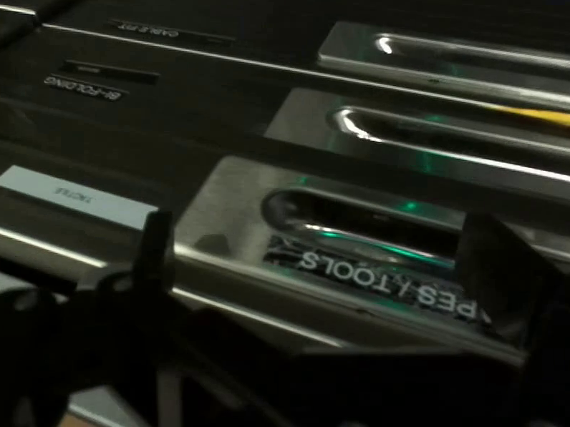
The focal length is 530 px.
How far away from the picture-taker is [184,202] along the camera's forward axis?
0.219 meters

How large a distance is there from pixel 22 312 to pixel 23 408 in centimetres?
2.5

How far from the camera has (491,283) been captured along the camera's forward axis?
15.0cm

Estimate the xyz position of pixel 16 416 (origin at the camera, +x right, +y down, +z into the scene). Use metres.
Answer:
(-0.040, 0.030, 0.074)

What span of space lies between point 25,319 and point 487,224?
122 mm

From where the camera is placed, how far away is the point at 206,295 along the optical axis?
0.608 feet

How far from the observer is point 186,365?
8.8cm

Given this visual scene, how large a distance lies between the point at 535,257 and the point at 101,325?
104mm

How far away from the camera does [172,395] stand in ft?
0.313

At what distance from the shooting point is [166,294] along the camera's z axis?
0.357 feet

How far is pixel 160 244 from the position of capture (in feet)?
0.427

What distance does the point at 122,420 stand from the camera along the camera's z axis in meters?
0.146

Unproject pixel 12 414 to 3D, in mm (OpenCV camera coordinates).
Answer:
(-40, 30, 74)

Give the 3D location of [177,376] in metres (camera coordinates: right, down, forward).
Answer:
(-0.019, 0.029, 0.093)

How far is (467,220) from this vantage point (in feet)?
0.537
